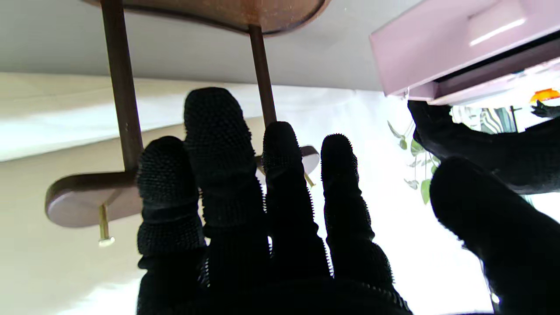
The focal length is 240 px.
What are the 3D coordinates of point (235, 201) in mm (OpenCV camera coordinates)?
(-15, 14, 71)

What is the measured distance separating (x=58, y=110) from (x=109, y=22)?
0.687 ft

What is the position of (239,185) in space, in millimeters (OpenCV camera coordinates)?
(-14, 9, 71)

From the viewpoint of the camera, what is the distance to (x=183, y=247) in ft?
0.27

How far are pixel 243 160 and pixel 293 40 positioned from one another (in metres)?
0.29

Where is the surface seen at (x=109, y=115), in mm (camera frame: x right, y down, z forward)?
(-253, -57, 340)

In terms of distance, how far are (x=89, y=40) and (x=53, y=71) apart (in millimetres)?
92

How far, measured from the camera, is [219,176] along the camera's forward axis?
0.220 ft

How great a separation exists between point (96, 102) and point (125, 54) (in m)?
0.21

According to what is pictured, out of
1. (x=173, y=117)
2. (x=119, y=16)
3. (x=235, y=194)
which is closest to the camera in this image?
(x=235, y=194)

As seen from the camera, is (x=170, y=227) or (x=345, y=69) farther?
(x=345, y=69)

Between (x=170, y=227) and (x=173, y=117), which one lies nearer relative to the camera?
(x=170, y=227)

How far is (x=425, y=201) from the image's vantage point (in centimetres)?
80.8

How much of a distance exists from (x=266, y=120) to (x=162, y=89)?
22.5 cm

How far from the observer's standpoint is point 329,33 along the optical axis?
0.32 meters

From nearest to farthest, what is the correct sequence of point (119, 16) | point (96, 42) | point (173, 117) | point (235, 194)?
point (235, 194) → point (119, 16) → point (96, 42) → point (173, 117)

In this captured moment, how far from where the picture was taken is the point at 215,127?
6.6 cm

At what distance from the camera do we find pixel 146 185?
0.07 metres

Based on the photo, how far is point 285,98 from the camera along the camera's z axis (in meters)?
0.56

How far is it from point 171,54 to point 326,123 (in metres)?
0.41

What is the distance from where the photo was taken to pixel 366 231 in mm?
105

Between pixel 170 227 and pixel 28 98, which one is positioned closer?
pixel 170 227

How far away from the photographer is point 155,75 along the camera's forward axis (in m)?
0.35
